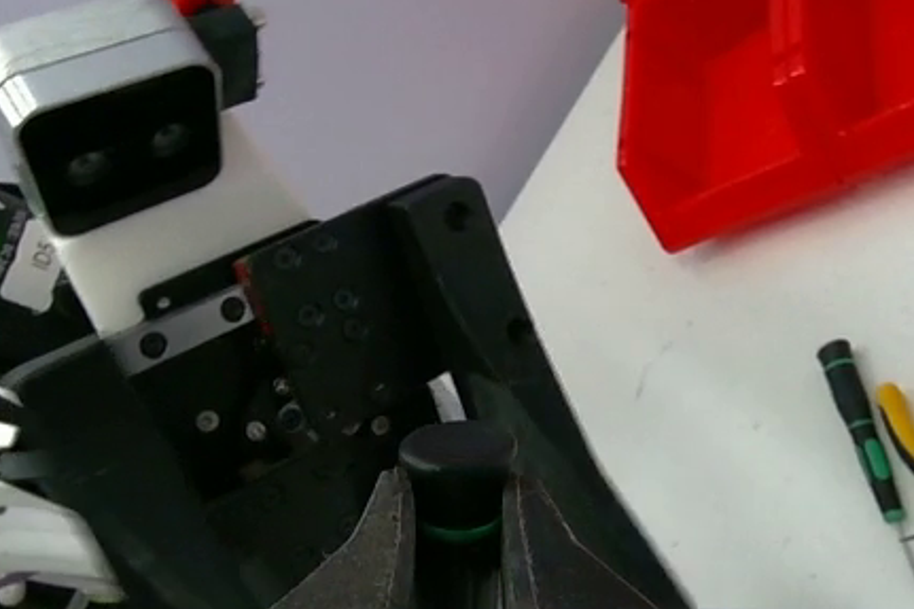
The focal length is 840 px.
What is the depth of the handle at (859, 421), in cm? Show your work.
Actual size ~ 9.7 cm
Edges: (830, 342), (896, 521)
Apparent size = sqrt((896 - 830)**2 + (521 - 342)**2) = 191 px
Depth = focal length * actual size / apparent size = 840 * 9.7 / 191 = 42.7 cm
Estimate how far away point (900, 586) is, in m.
0.382
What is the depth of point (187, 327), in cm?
19.0
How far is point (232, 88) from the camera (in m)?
0.182
